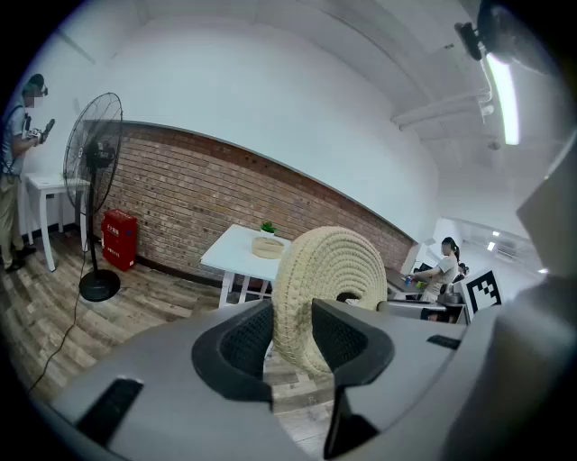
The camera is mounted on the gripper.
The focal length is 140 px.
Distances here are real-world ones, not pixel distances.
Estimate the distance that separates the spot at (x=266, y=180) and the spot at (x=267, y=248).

77.4 centimeters

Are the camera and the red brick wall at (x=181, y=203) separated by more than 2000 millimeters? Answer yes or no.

no

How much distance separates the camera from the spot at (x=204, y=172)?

108.6 centimeters

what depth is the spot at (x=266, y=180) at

125.8 centimeters

